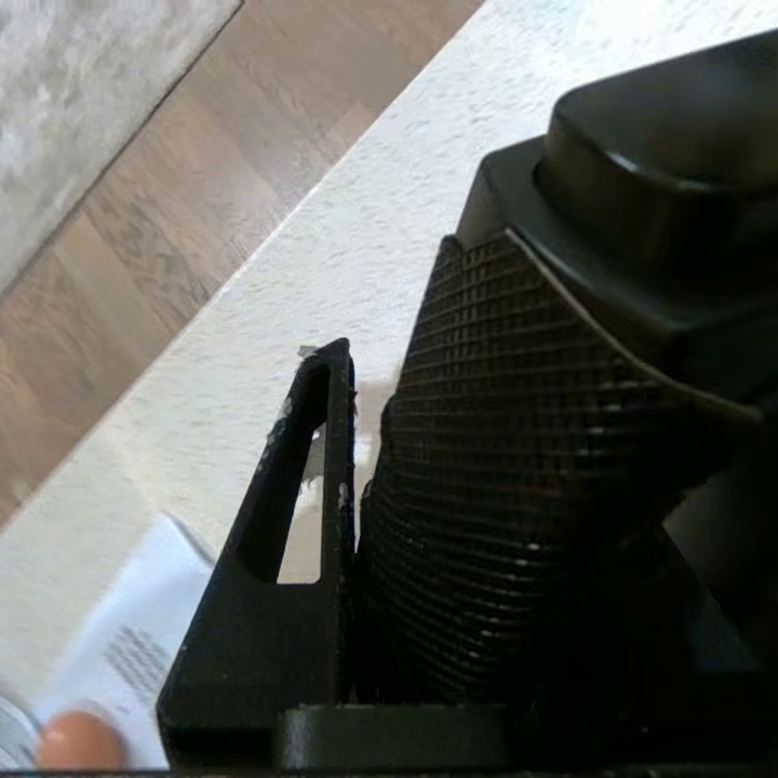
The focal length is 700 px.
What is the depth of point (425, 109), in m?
0.417
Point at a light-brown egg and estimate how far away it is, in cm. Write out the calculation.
Pixel: (80, 743)
Edges: (41, 739), (120, 739)
Span in the image = 120 − 41 = 79 px
Actual span ≈ 4.5 cm
Depth = focal length × actual span ÷ span in the image = 700 × 4.5 ÷ 79 = 39.9 cm
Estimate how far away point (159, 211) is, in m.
1.665
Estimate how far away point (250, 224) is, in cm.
154.8
